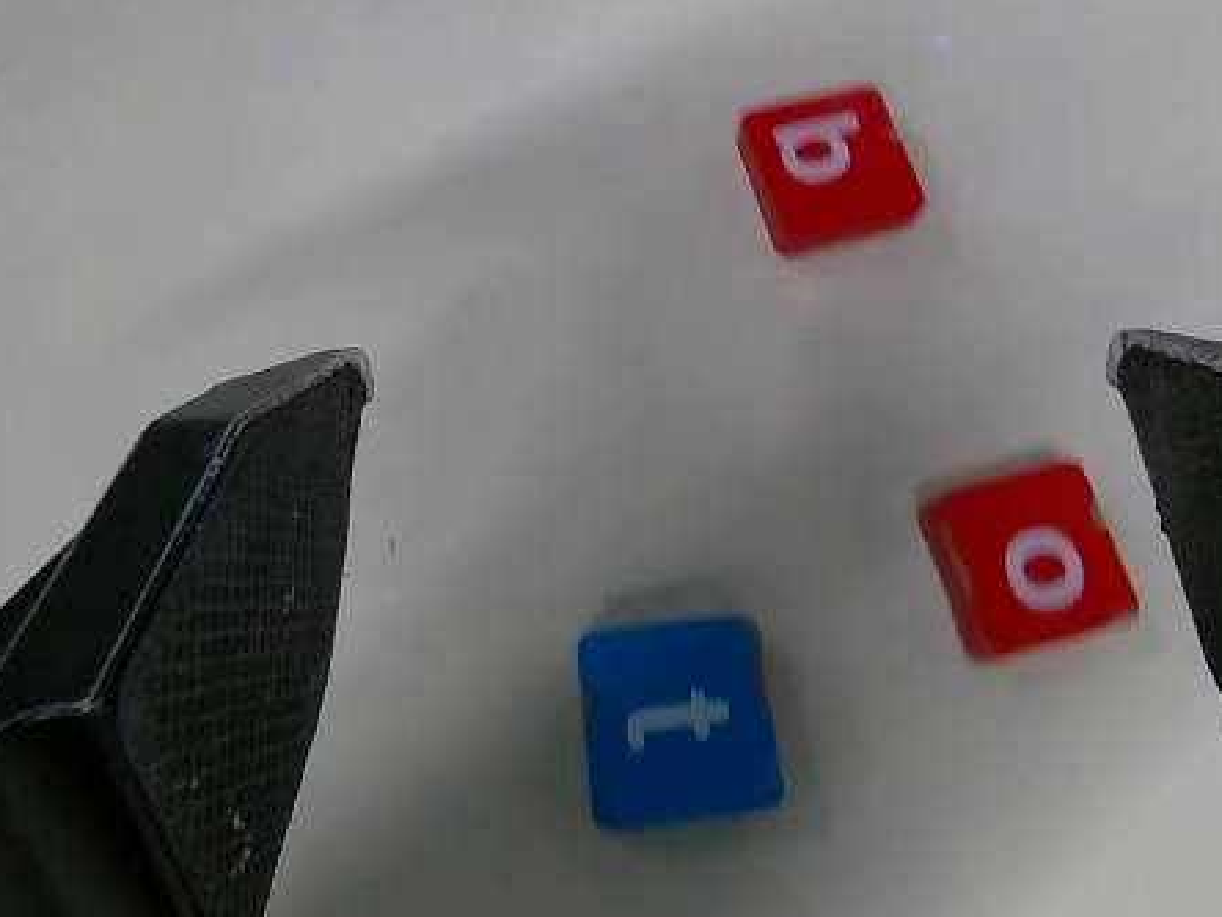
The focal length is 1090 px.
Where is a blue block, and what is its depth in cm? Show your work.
Location: (678, 717)
Edges: (661, 626), (691, 820)
Size in the image = √((691 - 661)² + (820 - 626)²) = 196 px
Physical size ≈ 2.9 cm
Distance from the camera = focal length · physical size / size in the image = 1090 · 2.9 / 196 = 16.1 cm
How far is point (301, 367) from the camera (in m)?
0.100
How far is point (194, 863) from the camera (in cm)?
6.4
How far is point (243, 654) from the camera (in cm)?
7.2
